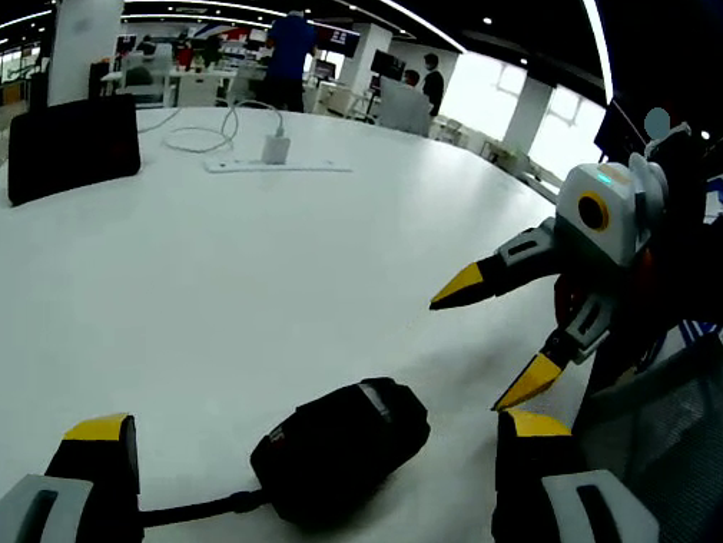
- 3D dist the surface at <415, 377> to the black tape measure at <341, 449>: 14.9 centimetres
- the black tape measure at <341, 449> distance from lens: 10.9 centimetres
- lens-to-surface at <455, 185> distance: 78.2 centimetres
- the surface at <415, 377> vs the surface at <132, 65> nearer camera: the surface at <415, 377>
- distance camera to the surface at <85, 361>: 14.8 centimetres
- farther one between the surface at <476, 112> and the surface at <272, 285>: the surface at <476, 112>
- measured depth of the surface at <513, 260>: 20.9 centimetres
